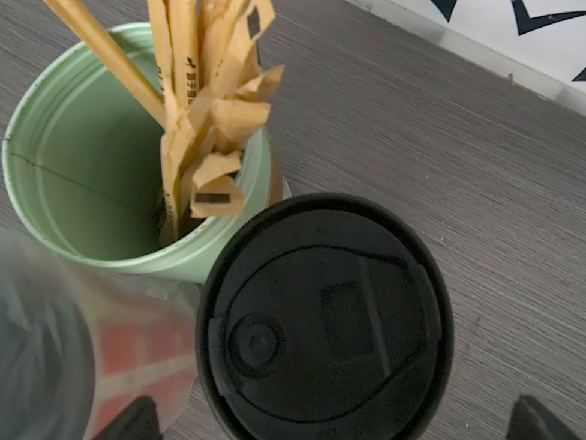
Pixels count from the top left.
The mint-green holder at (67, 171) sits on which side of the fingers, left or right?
left
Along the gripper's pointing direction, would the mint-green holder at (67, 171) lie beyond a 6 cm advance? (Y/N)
Y
